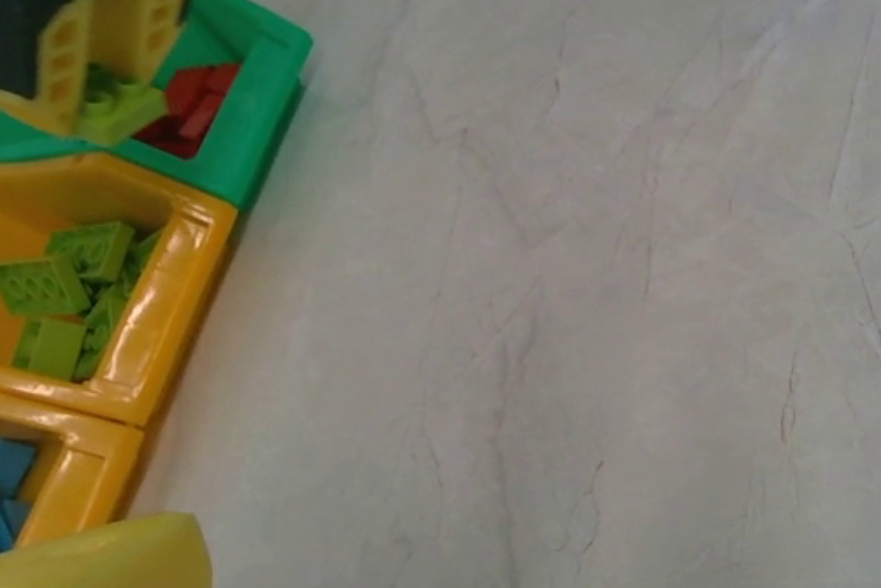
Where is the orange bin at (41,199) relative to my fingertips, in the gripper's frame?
Left 28.0 cm, down 4.8 cm, forward 29.5 cm.
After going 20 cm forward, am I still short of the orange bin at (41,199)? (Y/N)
Y.
